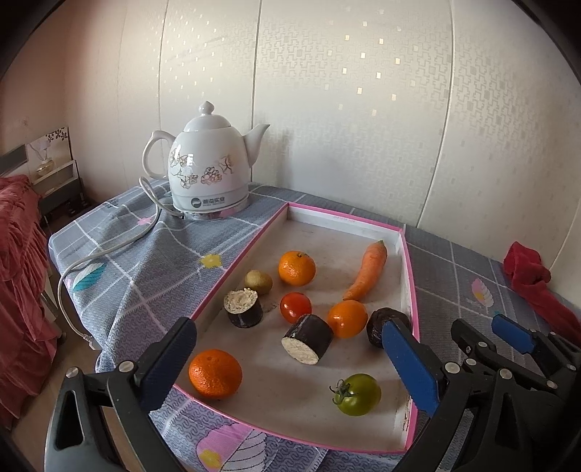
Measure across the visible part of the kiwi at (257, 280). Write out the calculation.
Actual span ≈ 3.0 cm
Edges: (245, 274), (271, 288)
Span in pixels = √((271 - 245)² + (288 - 274)²) = 30 px
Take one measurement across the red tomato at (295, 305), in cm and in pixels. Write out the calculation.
Actual span ≈ 2.9 cm
Edges: (281, 314), (308, 298)
Span in pixels = √((308 - 281)² + (314 - 298)²) = 31 px
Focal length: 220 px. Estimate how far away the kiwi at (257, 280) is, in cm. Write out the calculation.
Distance = focal length × actual span / span in pixels = 220 × 3.0 / 30 = 22.0 cm
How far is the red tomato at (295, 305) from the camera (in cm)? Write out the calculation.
Distance = focal length × actual span / span in pixels = 220 × 2.9 / 31 = 20.6 cm
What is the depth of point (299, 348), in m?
0.16
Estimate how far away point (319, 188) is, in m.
0.46
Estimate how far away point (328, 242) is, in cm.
31.8
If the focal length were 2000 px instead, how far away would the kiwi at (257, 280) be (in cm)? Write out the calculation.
Distance = focal length × actual span / span in pixels = 2000 × 3.0 / 30 = 200.0 cm
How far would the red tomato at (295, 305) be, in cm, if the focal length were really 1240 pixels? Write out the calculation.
Distance = focal length × actual span / span in pixels = 1240 × 2.9 / 31 = 116.0 cm
